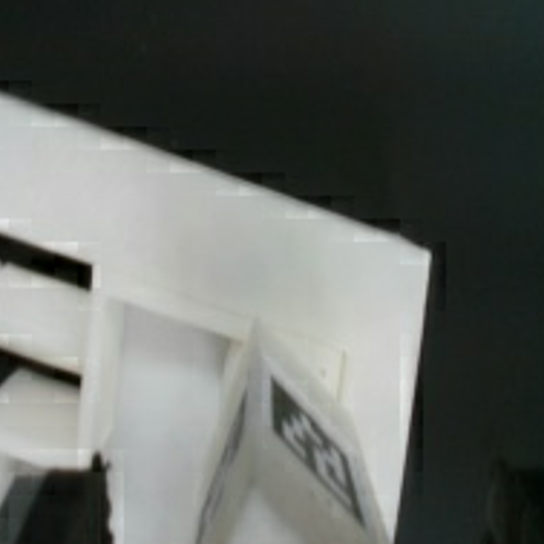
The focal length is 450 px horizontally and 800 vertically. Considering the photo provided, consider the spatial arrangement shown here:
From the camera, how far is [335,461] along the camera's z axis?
96 mm

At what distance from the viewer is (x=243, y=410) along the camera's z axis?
3.83 inches

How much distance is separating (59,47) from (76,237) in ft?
0.149

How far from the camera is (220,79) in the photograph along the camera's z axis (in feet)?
0.504

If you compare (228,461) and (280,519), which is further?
(228,461)

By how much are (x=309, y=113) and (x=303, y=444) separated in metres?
0.083

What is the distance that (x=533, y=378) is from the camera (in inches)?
6.57

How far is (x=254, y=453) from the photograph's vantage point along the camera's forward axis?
0.243ft

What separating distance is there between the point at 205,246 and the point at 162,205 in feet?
0.045

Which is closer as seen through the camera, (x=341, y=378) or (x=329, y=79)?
(x=341, y=378)

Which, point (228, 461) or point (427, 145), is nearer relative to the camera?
point (228, 461)

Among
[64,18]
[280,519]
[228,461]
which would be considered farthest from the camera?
[64,18]

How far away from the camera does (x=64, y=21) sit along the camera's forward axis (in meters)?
0.150

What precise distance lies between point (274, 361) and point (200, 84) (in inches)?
2.67

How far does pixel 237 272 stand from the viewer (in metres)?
0.130

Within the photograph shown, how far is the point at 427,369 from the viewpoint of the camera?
0.165 meters

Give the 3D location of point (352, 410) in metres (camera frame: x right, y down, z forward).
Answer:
(0.024, 0.023, 0.133)

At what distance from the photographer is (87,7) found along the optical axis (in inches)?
5.89

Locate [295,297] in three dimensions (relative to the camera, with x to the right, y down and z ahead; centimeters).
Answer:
(0.7, 0.4, 13.1)

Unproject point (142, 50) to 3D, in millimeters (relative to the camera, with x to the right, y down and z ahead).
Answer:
(-43, -42, 152)

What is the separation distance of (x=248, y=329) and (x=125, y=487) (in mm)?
66

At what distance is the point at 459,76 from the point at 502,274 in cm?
4.3

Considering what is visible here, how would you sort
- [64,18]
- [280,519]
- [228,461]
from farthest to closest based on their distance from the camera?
[64,18], [228,461], [280,519]
